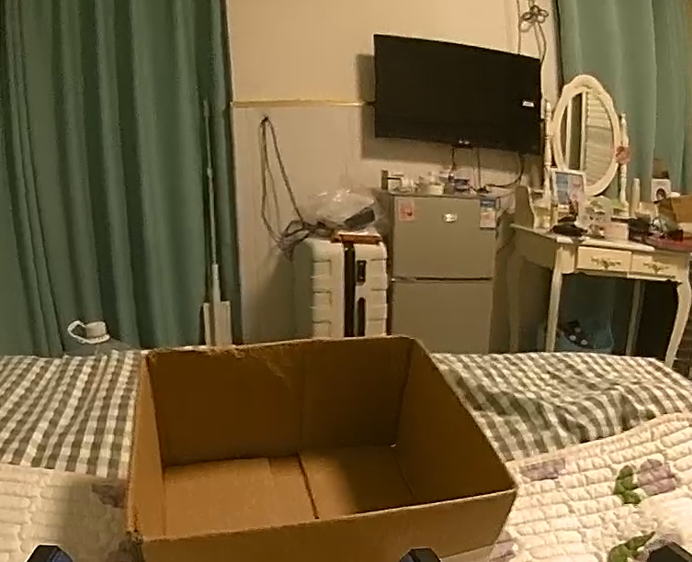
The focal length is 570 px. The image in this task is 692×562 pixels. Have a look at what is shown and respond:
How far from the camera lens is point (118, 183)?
217.5cm

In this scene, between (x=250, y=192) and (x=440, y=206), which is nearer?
(x=440, y=206)

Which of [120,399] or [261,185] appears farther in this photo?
[261,185]

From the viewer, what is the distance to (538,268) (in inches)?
87.03

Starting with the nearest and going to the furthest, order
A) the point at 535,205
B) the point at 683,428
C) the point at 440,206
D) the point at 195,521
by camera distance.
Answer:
the point at 195,521 < the point at 683,428 < the point at 440,206 < the point at 535,205

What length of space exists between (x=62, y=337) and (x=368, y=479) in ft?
7.15

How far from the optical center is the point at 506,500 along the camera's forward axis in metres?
0.29

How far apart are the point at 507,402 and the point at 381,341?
0.620 ft

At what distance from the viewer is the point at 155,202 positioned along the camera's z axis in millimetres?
2219

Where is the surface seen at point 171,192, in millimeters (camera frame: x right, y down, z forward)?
(-699, -383, 2248)

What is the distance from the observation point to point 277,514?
0.40m

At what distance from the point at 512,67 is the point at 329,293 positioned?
51.17 inches

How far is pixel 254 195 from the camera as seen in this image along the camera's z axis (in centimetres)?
226.2

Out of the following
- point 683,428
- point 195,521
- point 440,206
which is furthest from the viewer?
point 440,206

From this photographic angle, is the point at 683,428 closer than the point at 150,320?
Yes

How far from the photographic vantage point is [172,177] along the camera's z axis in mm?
2238

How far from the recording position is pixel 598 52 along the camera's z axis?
228.4 centimetres

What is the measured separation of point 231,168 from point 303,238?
46.4cm

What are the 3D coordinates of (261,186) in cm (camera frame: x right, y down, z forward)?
(-32.8, -38.5, 226.0)

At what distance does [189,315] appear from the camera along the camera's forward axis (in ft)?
7.70

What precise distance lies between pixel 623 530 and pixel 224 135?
209.3cm

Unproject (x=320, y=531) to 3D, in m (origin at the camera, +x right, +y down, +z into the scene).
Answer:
(-0.010, 0.122, 0.260)

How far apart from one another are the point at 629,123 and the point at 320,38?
4.671 feet
